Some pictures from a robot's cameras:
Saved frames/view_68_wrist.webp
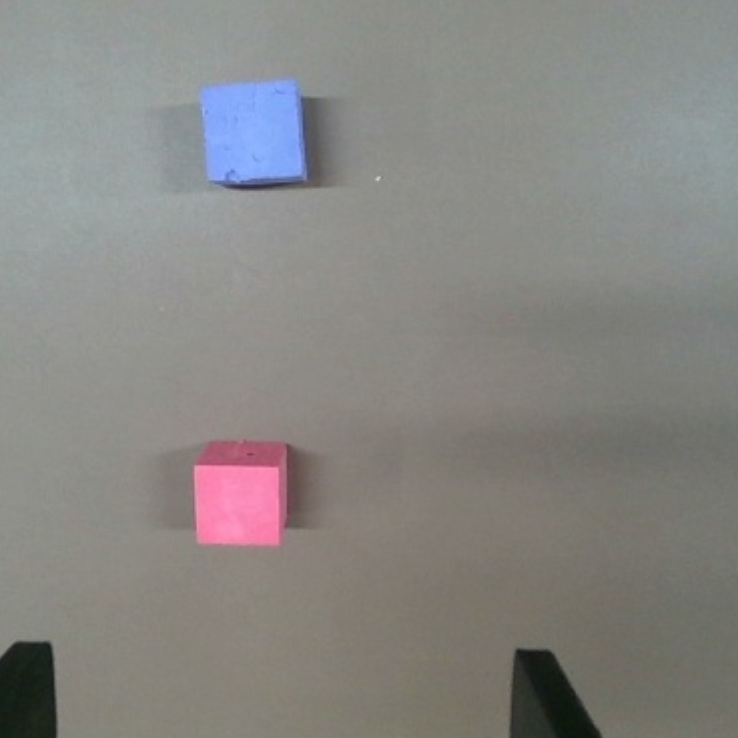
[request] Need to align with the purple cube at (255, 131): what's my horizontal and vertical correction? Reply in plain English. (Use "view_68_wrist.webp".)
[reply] The gripper is lined up with the purple cube at (255, 131) once it moves 0.039 m to the left and 0.202 m up.
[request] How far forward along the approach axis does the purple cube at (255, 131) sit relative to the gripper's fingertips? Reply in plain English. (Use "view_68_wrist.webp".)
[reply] The forward offset of the purple cube at (255, 131) from the gripper's fingertips along the gripper's axis is 0.345 m.
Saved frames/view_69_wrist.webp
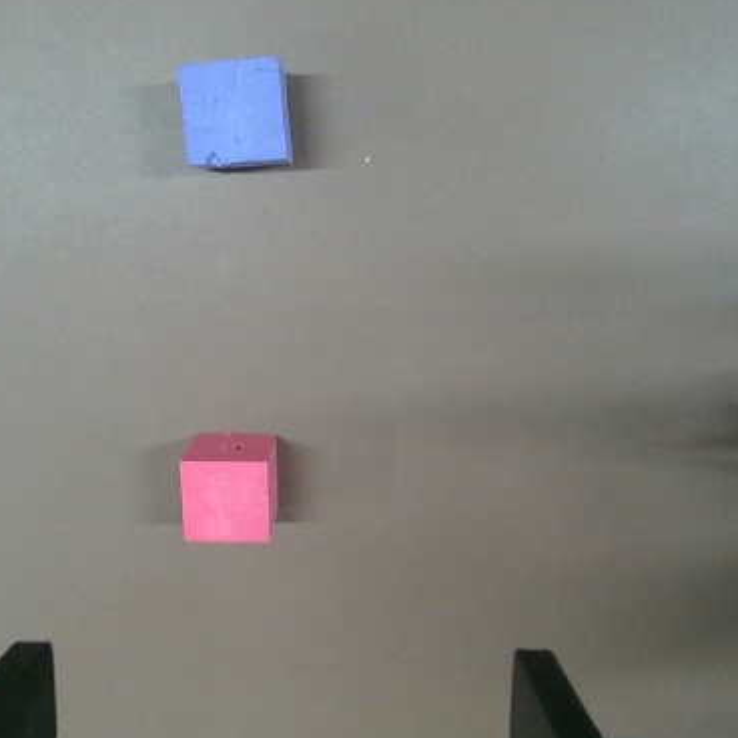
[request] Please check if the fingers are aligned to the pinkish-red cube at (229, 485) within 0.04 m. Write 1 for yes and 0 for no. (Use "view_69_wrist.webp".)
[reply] 0
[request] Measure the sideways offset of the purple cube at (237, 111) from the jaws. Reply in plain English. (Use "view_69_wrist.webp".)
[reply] The lateral offset of the purple cube at (237, 111) from the gripper fingertips is 0.047 m to the left.
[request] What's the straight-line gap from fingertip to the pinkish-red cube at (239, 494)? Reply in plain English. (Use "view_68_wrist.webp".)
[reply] Distance from the claw tips to the pinkish-red cube at (239, 494) is estimated at 0.384 m.
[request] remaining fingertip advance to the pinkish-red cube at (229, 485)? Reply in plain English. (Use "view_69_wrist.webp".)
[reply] The axial distance from the jaws to the pinkish-red cube at (229, 485) is 0.360 m.
